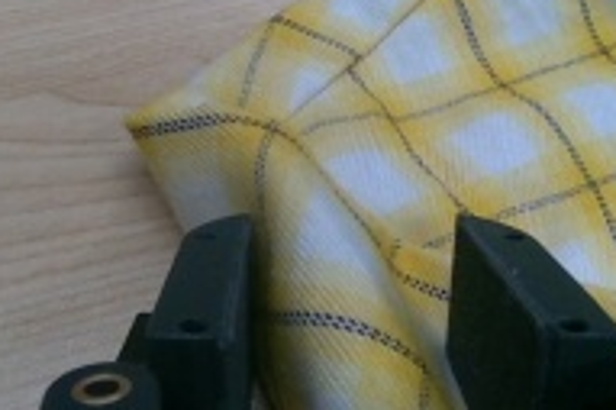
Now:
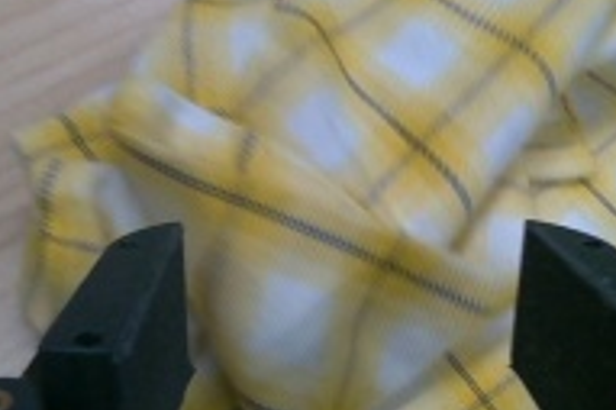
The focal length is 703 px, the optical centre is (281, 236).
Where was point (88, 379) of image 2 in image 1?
on the gripper
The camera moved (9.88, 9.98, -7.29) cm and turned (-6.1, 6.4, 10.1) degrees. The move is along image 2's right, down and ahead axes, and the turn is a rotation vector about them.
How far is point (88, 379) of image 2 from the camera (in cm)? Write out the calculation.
Match in image 1: it moves with the camera, so can't triangulate
Depth ≈ 6.7 cm
